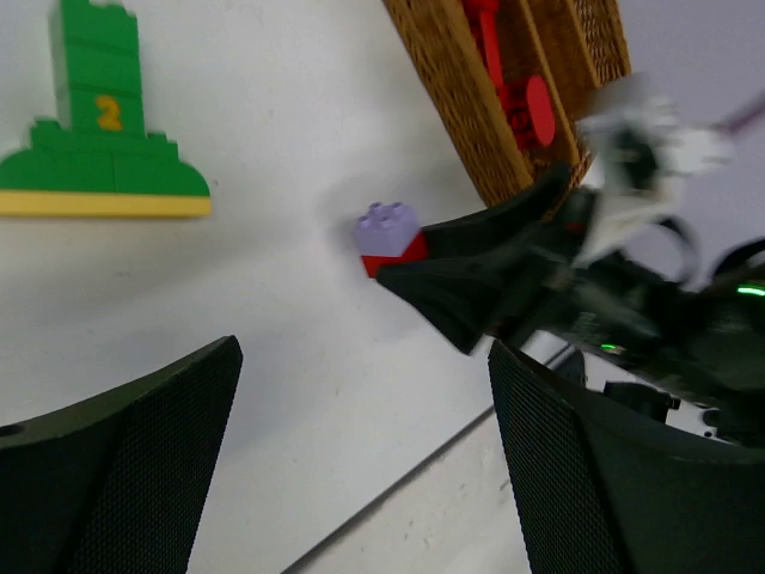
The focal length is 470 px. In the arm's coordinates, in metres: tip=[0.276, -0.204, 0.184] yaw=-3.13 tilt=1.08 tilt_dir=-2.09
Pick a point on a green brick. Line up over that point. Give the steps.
Green brick: pixel (110, 114)
Spot straight below the gripper: (173, 314)
Gap right in the picture ≈ -0.043 m
Gap up in the picture ≈ 0.099 m
Picture right, in the arm's axes = (cos(yaw), sin(yaw)) = (cos(-3.13), sin(-3.13)) = (-1.000, -0.012)
Picture up, in the arm's axes = (-sin(yaw), cos(yaw)) = (0.012, -1.000)
Move = gap right · picture right + gap up · picture up = -0.043 · (-1.000, -0.012) + 0.099 · (0.012, -1.000) = (0.044, -0.098) m
Target = tip + move = (0.276, -0.204) + (0.044, -0.098) = (0.320, -0.302) m
Distance to move = √(0.044² + (-0.098)²) = 0.107 m
Already lined up (within 0.02 m)? 0.107 ≥ 0.02, so no
